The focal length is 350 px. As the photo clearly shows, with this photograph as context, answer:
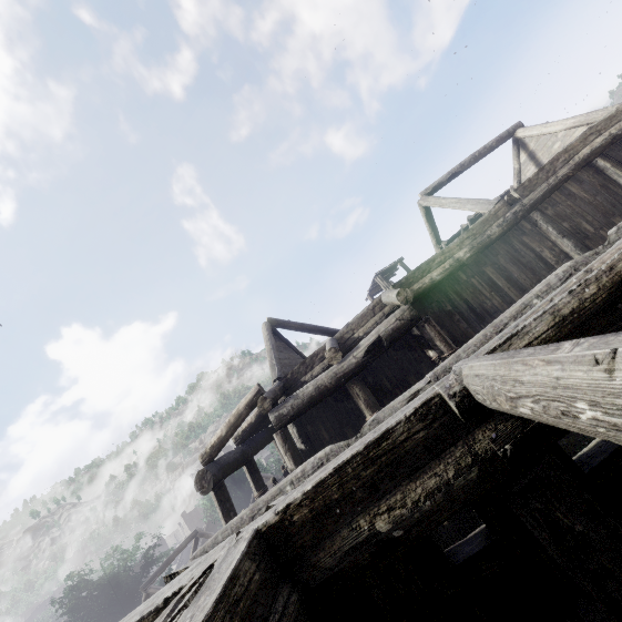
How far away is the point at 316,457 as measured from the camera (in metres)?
5.36

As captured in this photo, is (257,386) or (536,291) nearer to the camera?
(536,291)

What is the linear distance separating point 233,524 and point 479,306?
8656 mm

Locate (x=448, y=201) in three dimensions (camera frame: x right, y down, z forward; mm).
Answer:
(5358, -4304, 13952)

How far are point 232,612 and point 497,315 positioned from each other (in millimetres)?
10190

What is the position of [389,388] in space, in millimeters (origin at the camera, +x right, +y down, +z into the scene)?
(2307, 2284, 10685)

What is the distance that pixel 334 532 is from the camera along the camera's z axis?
3.08 meters

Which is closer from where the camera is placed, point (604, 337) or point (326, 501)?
point (604, 337)

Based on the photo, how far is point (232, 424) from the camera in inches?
373

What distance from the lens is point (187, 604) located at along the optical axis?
8.03ft

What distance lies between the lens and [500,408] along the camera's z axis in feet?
8.40

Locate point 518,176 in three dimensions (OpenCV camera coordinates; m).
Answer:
(9.82, -6.39, 17.03)

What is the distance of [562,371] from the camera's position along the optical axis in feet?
5.18

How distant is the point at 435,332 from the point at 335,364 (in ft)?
8.22

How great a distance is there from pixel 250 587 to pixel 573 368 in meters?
2.51

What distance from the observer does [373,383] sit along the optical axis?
425 inches

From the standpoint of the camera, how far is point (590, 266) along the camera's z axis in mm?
3150

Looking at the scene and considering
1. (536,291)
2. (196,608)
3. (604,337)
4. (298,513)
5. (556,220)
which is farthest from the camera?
(556,220)

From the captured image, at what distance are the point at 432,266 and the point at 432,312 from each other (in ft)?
4.70

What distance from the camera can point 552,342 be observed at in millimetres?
2959

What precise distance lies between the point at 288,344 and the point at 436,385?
1503 cm

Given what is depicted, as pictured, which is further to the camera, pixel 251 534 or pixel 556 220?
pixel 556 220

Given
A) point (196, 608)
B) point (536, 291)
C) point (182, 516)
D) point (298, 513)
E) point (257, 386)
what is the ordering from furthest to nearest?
1. point (182, 516)
2. point (257, 386)
3. point (536, 291)
4. point (298, 513)
5. point (196, 608)
